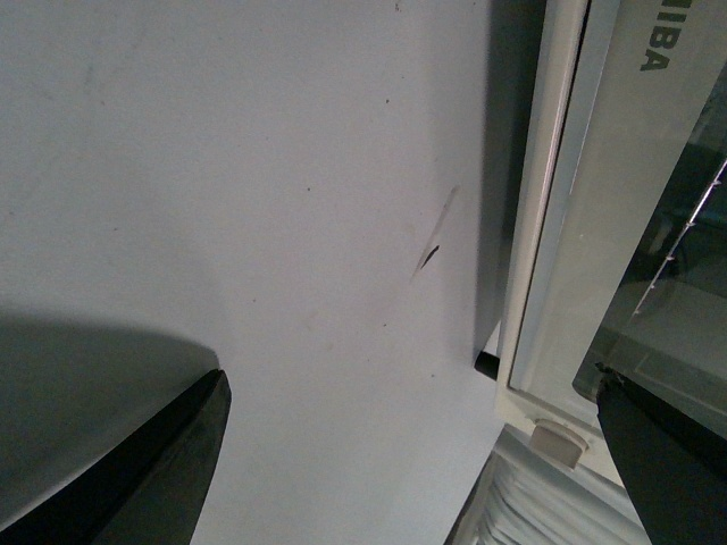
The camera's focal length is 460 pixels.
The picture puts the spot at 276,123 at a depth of 86 mm.
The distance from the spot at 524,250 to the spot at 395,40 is 113 mm.
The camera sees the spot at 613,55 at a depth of 121 mm.
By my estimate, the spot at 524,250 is 191 mm from the camera.
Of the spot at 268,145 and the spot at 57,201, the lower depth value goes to the spot at 57,201.
